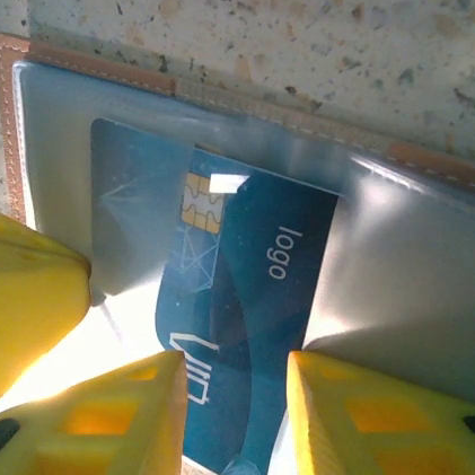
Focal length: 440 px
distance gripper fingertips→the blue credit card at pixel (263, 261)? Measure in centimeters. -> Around 2.5 centimetres.
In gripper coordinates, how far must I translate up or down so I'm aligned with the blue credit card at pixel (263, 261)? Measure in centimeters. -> Up by 2.4 centimetres.
